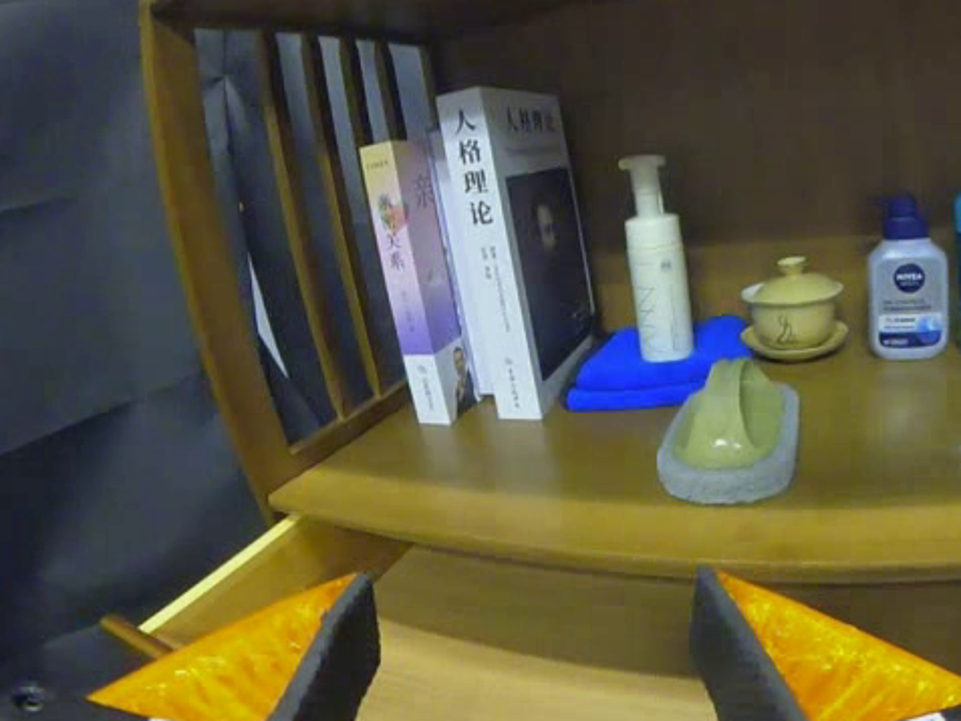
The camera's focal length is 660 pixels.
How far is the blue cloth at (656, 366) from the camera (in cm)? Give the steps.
Physical span ≈ 12.8 cm
Edge pixels: (577, 377), (749, 354)
Apparent span = √((749 - 577)² + (377 - 354)²) = 174 px
Depth = focal length × physical span / apparent span = 660 × 12.8 / 174 = 48.6 cm
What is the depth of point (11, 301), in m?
0.66
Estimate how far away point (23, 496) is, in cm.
64.6
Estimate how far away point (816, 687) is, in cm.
8.9
